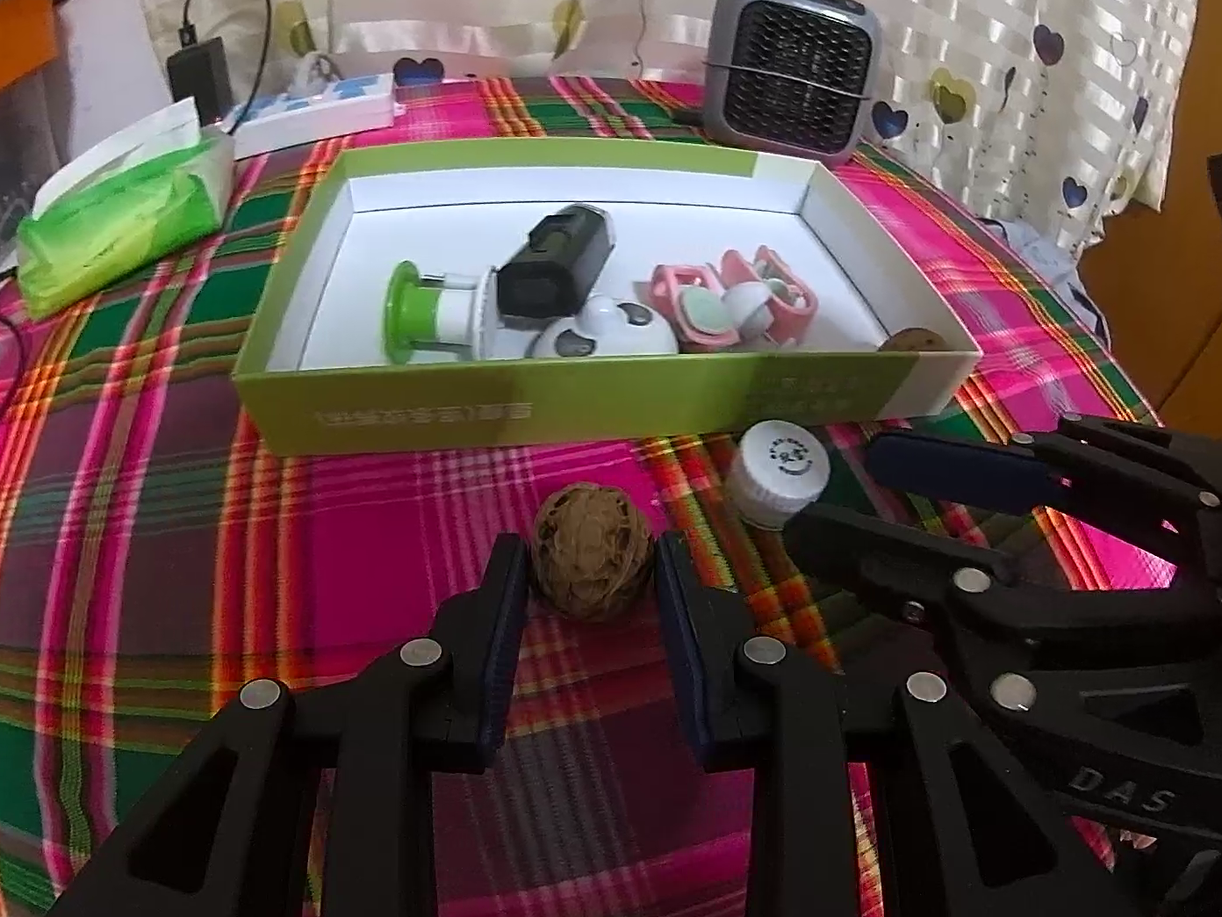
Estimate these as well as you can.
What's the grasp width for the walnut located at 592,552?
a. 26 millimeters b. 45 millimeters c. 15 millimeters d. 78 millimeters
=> a
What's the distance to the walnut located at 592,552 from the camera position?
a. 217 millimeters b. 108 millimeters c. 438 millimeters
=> b
